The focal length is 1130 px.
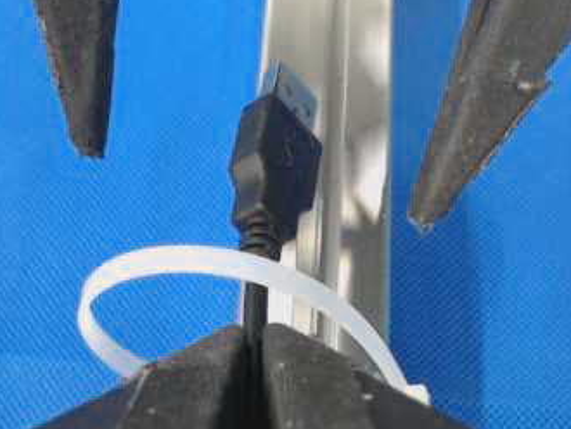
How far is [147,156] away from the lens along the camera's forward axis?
0.27m

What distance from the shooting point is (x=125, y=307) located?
24.6 cm

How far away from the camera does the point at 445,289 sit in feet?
0.84

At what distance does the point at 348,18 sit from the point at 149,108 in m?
0.05

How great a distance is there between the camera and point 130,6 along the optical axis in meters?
0.30

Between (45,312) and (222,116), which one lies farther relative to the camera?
(222,116)

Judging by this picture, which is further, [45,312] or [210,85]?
[210,85]

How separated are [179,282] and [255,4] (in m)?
0.09

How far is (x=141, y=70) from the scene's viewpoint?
285 millimetres

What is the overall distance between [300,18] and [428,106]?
0.143 feet

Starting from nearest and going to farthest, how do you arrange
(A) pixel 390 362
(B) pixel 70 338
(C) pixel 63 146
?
(A) pixel 390 362 < (B) pixel 70 338 < (C) pixel 63 146

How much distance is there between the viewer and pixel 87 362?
23.8 centimetres

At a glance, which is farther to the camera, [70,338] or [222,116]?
[222,116]

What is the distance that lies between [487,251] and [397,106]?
0.153 ft

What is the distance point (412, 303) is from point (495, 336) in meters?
0.02

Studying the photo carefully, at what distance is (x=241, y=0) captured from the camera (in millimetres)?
301

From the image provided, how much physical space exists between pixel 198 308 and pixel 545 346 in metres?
0.08

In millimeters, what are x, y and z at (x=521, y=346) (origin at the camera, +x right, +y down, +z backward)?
(52, 29, -248)

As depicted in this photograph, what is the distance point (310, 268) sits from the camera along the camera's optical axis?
0.23 metres

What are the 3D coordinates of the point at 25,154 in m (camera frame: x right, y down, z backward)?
(-0.062, -0.014, -0.268)

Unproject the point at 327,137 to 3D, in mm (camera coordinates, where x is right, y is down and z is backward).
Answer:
(9, -17, -246)

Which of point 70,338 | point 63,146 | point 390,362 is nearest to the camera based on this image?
point 390,362

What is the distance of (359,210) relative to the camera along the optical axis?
0.23 m
